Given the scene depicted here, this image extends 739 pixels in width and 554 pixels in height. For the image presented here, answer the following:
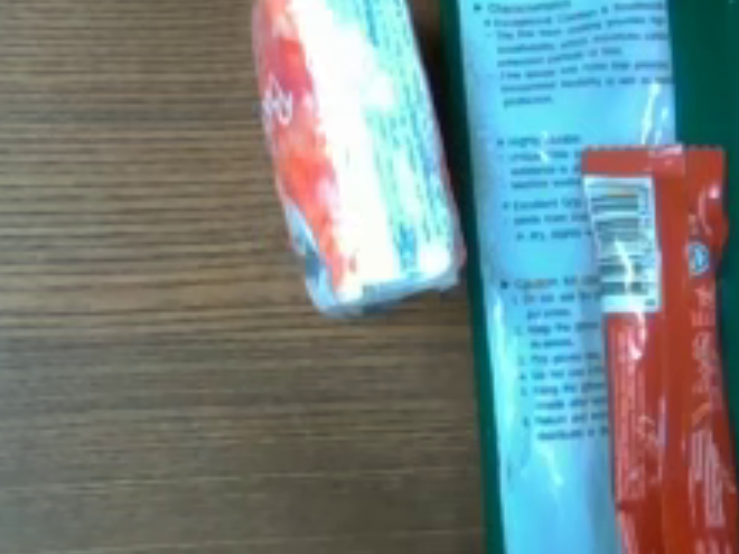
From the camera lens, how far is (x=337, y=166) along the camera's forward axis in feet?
0.684

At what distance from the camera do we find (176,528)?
0.253 meters

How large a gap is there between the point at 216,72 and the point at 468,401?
0.326ft

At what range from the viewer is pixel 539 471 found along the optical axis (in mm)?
253

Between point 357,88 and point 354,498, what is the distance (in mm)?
101

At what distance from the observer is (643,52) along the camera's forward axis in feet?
0.860

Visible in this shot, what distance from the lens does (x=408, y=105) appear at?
0.211 metres

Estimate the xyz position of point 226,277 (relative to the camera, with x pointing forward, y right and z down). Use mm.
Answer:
(257, -34, 0)

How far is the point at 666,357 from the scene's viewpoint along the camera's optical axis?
250 millimetres

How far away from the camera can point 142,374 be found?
0.253 metres

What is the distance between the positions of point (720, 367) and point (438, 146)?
9.1 centimetres

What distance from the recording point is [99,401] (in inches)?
9.88

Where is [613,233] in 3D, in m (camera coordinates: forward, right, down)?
(0.254, 0.055, -0.010)

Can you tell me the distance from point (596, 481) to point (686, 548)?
0.080 feet

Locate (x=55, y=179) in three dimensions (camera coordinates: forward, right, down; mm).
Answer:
(251, -74, -23)

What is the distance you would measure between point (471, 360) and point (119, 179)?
0.310 feet

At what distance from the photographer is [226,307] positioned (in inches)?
10.10

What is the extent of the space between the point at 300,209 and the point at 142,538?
8.9cm
